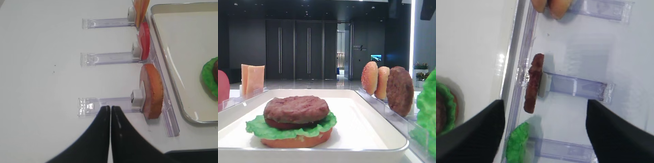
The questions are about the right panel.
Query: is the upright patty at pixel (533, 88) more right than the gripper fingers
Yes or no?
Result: No
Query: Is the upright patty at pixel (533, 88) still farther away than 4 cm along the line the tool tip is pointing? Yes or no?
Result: Yes
